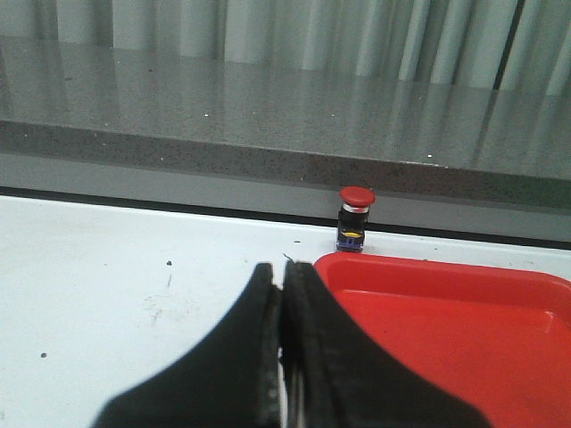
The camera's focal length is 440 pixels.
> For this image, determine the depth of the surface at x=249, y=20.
Around 1089 mm.
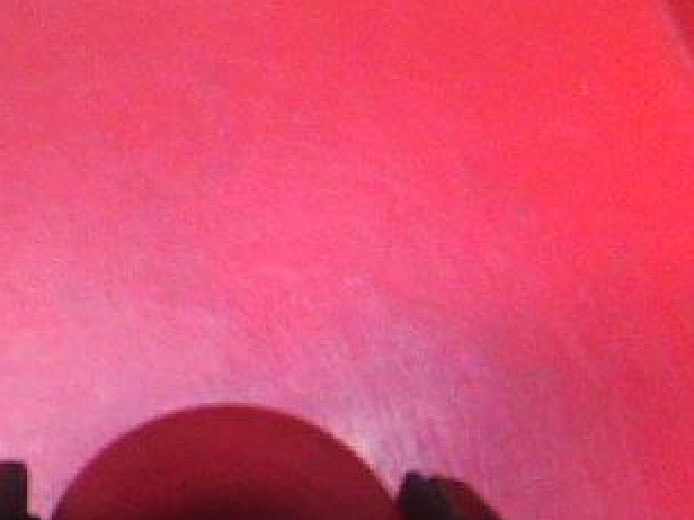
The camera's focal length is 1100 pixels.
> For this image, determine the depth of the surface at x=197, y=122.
Around 215 mm.
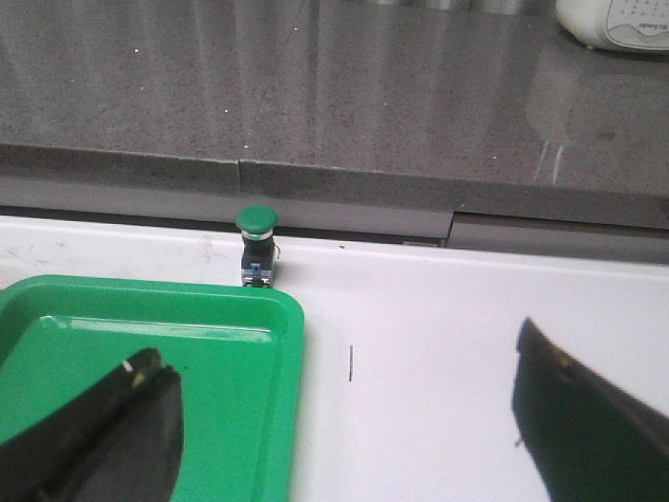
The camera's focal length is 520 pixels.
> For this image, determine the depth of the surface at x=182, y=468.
Around 370 mm.
